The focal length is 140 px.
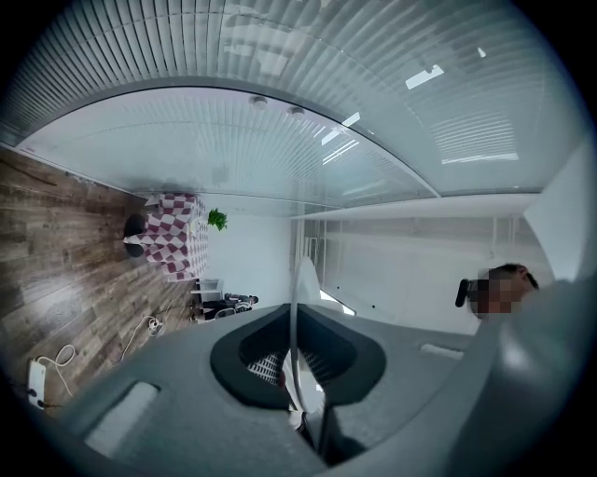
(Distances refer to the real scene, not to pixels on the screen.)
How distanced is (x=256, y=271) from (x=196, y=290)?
65.64 inches

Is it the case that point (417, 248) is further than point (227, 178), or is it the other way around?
point (417, 248)

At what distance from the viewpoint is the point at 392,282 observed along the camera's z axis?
2170 mm

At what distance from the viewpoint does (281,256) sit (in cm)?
412.4

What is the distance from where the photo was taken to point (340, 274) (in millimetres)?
3339

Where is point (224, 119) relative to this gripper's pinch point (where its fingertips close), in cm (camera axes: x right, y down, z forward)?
(-24.3, -43.0, 22.9)

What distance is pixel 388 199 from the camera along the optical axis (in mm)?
1220

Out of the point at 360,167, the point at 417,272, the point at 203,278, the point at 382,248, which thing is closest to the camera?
the point at 360,167

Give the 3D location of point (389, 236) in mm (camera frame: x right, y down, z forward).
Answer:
(1655, -28, 2303)

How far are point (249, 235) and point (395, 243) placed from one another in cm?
333.5

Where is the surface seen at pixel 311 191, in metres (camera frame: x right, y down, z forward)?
(0.110, -0.401, 1.181)

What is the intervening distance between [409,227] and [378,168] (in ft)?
6.345

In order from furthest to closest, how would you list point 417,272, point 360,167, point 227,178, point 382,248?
point 382,248, point 417,272, point 227,178, point 360,167

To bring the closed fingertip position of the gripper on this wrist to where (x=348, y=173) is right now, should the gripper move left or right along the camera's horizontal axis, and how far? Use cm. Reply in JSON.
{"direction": "right", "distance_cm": 28.8}

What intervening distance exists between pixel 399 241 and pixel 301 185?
2071 mm

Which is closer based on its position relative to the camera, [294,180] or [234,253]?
[294,180]

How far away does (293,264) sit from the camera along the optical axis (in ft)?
14.167

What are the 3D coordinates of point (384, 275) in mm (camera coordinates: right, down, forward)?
(1596, 697, 2323)

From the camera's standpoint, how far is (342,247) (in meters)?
3.342

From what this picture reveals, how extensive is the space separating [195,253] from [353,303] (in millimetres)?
3134

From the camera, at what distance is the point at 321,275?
13.286 ft

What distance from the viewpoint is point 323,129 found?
16.02 inches

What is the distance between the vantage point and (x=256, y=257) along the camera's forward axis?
12.404 feet

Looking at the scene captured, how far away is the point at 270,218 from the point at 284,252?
109.9 centimetres

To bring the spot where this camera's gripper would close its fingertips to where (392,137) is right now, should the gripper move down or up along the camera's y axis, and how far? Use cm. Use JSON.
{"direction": "up", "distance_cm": 40.3}

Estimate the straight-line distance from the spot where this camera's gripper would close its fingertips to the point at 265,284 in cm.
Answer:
419.8

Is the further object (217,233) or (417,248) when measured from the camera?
(217,233)
